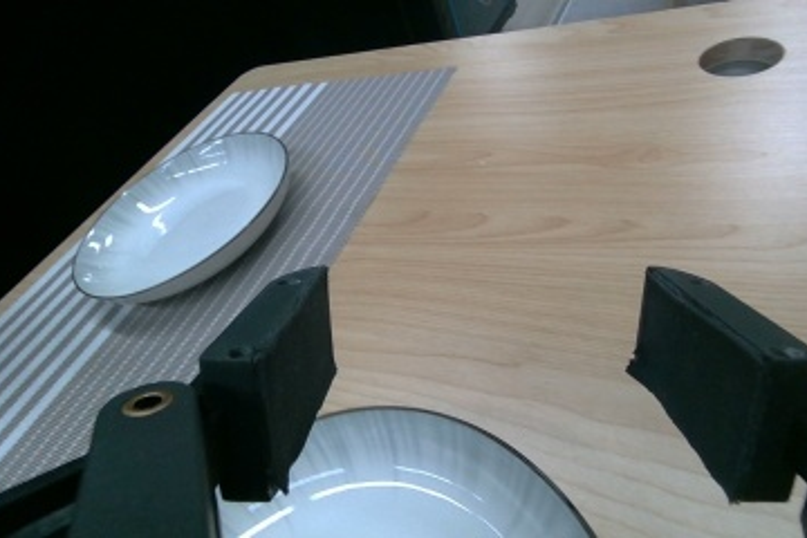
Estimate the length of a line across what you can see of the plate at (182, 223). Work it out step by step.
True size: about 17.4 cm
Edge pixels: (84, 292), (285, 149)
Size in the image = sqrt((285 - 84)^2 + (292 - 149)^2) = 247 px
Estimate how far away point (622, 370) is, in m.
0.210
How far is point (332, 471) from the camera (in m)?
0.186
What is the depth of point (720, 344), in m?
0.074
